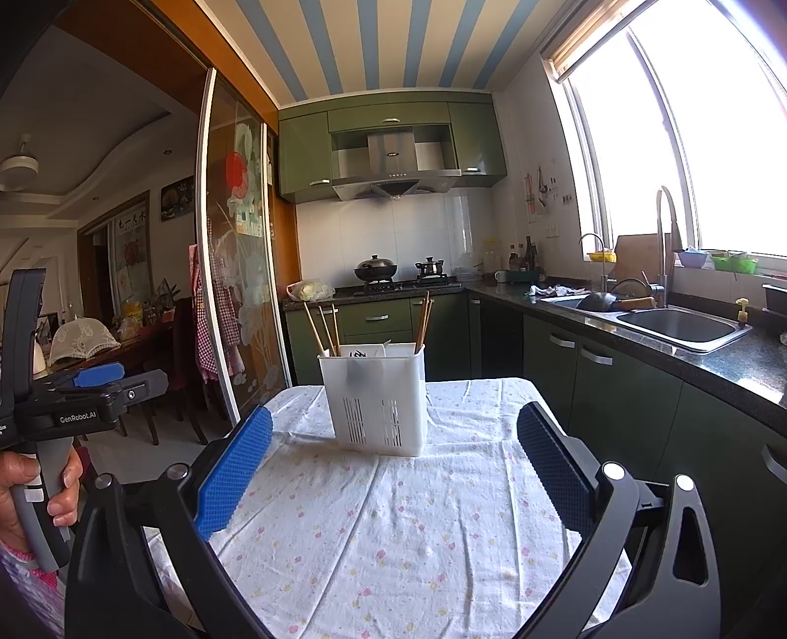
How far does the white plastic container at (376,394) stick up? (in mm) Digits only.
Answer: 156
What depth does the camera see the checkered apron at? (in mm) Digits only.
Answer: 1319
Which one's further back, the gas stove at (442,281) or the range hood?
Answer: gas stove
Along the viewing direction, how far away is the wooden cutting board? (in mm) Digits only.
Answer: 969
